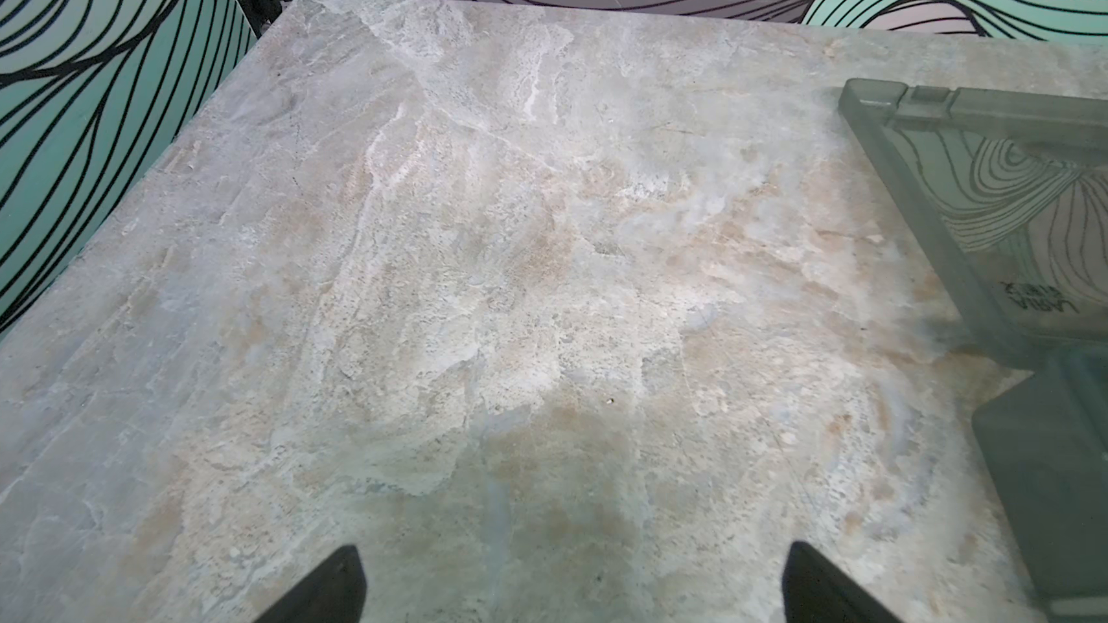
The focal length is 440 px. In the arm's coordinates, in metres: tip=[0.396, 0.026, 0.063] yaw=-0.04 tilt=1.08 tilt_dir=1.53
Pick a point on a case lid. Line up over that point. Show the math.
Case lid: pixel (904, 182)
Going straight down, the gripper lands at: (568, 589)
Offset right in the image ≈ 0.179 m
Offset up in the image ≈ 0.172 m
Image right, in the arm's axes = (cos(yaw), sin(yaw)) = (cos(-0.04), sin(-0.04)) = (0.999, -0.040)
Image up, in the arm's axes = (-sin(yaw), cos(yaw)) = (0.040, 0.999)
Move = offset right · image right + offset up · image up = 0.179 · (0.999, -0.040) + 0.172 · (0.040, 0.999) = (0.186, 0.165) m
Target = tip + move = (0.396, 0.026) + (0.186, 0.165) = (0.582, 0.191) m
Length of the move = √(0.186² + 0.165²) = 0.249 m
Lined up before moving (within 0.02 m)? 0.249 ≥ 0.02, so no
